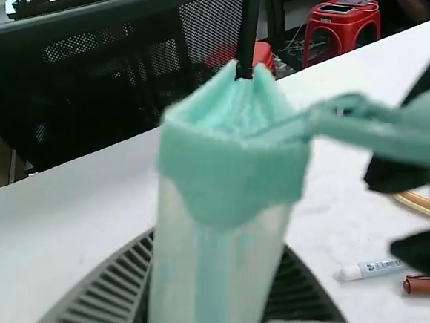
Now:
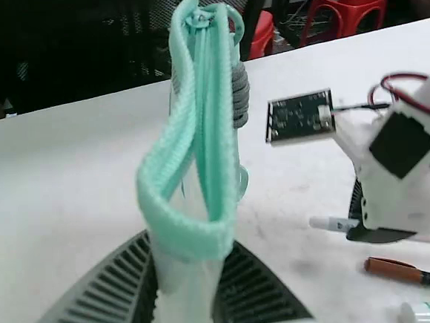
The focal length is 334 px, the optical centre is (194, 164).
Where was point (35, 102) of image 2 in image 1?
[54, 160]
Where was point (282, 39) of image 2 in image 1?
[285, 65]
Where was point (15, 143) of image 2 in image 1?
[38, 202]
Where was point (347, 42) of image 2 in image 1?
[346, 59]
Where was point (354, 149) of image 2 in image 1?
moved
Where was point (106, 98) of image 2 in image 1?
[119, 146]
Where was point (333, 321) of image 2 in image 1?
out of view
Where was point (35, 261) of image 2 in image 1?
hidden
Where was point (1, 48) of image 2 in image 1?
[18, 114]
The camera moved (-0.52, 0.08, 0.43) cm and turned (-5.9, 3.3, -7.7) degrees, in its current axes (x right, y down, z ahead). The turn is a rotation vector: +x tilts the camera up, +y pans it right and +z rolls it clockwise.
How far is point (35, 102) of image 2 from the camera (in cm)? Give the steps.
Same point in image 1: (54, 160)
Lens distortion: small
Without the rotation = (54, 160) rotated by (5.9, -3.3, 7.7) degrees = (34, 104)
Parallax in y = 104 - 102 = 2 px, too small to triangulate
Depth by eye ≈ 67.7 cm
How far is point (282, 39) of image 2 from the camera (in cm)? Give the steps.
Same point in image 1: (285, 65)
Lens distortion: small
Without the rotation = (285, 65) rotated by (5.9, -3.3, 7.7) degrees = (282, 41)
Parallax in y = 41 - 39 = 2 px, too small to triangulate
Depth by eye ≈ 210.7 cm
